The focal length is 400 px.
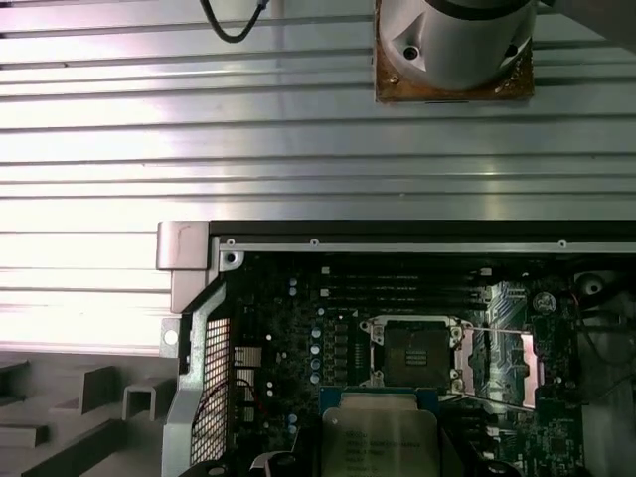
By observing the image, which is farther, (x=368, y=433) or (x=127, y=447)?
(x=127, y=447)

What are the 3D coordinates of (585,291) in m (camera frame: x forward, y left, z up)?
(0.356, -0.245, -0.043)

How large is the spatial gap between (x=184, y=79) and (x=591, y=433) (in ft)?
1.69

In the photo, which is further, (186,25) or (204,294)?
(186,25)

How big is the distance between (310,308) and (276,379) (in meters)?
0.07

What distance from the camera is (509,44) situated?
346 millimetres

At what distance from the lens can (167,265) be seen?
230mm

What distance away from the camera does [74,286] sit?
1.351 ft

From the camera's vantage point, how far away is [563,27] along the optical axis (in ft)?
1.27

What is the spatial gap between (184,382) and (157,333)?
182mm

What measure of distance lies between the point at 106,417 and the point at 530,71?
535mm

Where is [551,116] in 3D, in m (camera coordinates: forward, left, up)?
(0.381, -0.229, 0.125)

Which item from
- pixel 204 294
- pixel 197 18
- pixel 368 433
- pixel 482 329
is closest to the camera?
pixel 368 433

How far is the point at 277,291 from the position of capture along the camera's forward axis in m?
0.37

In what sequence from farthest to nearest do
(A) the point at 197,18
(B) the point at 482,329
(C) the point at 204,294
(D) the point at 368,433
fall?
(A) the point at 197,18
(B) the point at 482,329
(C) the point at 204,294
(D) the point at 368,433

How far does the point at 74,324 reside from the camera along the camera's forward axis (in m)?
0.41

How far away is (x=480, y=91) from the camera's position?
14.92 inches

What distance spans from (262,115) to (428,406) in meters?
0.34

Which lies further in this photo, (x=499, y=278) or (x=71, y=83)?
(x=71, y=83)

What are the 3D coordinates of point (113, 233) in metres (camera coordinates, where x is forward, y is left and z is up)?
(0.412, 0.214, 0.012)

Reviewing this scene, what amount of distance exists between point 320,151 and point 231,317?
185mm

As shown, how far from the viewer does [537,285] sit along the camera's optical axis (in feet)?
1.13

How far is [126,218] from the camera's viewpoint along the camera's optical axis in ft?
1.35
